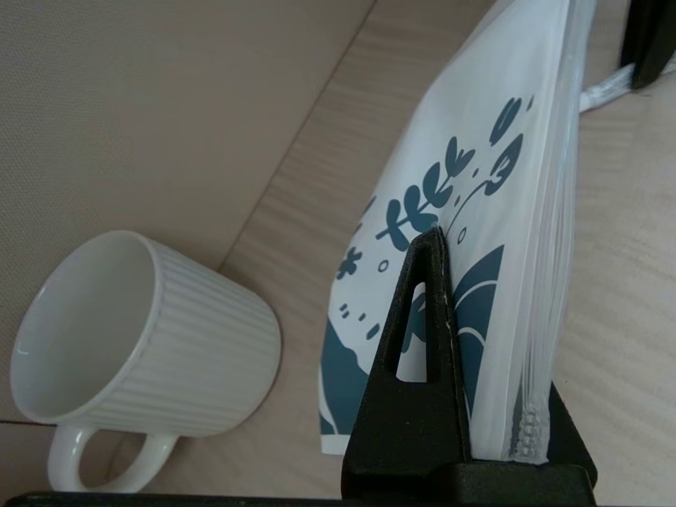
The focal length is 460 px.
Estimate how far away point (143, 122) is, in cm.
26.6
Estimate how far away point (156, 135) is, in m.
0.275
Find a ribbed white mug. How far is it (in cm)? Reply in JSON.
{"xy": [144, 339], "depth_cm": 19.7}
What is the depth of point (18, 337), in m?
0.233
